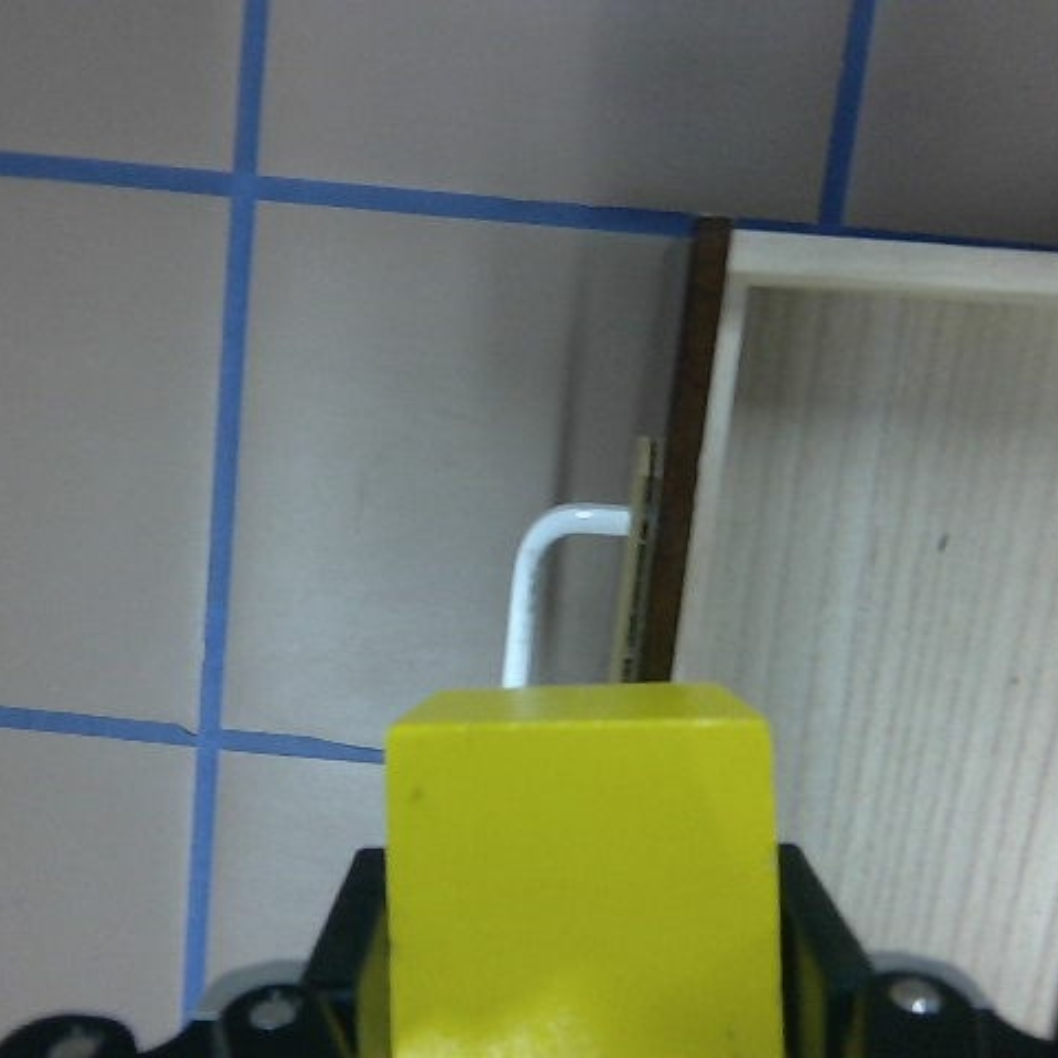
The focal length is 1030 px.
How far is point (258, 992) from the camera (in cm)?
11.7
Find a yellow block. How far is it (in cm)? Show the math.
Location: (583, 832)
Endpoints: (389, 870), (774, 870)
Apparent size = 774 - 389 = 385 px
Real size ≈ 5.0 cm
Distance from the camera = focal length × real size / apparent size = 1030 × 5.0 / 385 = 13.4 cm
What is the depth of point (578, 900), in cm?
13.3
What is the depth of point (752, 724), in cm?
13.4
